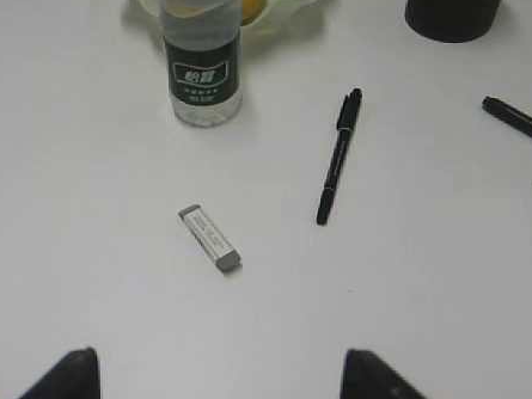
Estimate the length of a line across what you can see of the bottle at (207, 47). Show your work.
True size ≈ 5.4 cm
Edge pixels: (165, 47), (238, 47)
Size in the image = 238 − 165 = 73 px
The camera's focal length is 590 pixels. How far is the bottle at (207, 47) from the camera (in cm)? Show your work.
Depth = focal length × true size ÷ size in the image = 590 × 5.4 ÷ 73 = 43.6 cm
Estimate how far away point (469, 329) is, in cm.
36.6
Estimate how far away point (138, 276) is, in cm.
40.3
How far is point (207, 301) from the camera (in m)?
0.388
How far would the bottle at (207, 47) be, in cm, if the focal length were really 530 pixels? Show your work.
Depth = focal length × true size ÷ size in the image = 530 × 5.4 ÷ 73 = 39.2 cm
